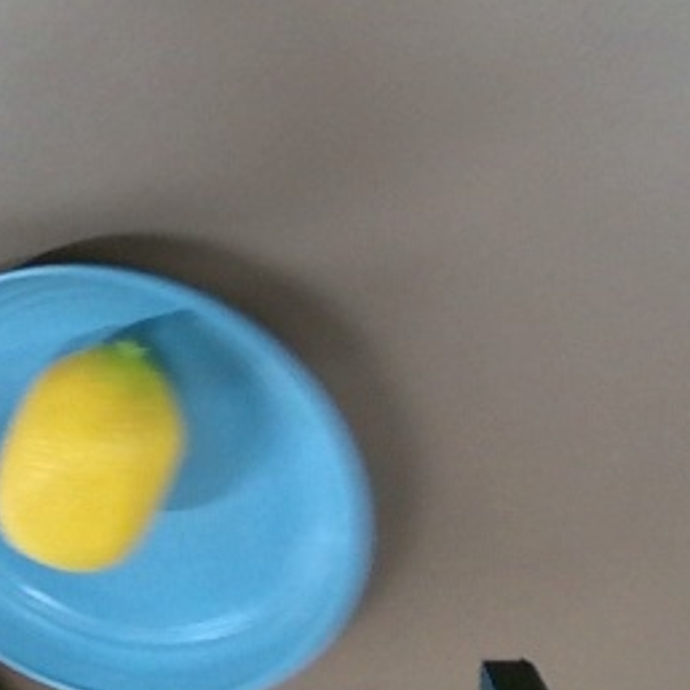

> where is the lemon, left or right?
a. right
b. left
b. left
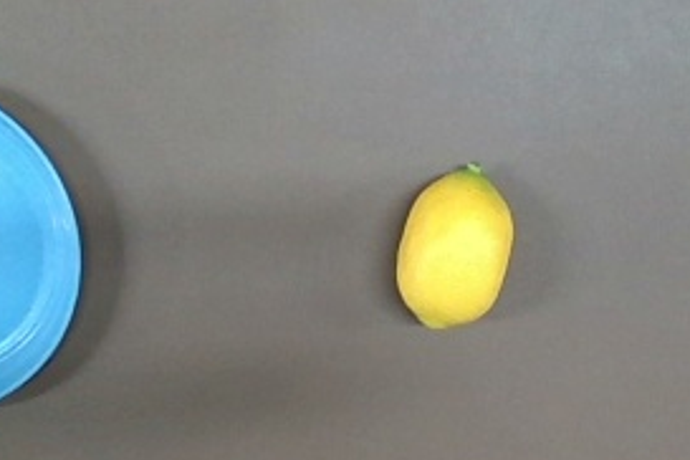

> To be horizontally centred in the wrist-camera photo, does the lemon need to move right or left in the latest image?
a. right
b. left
b. left
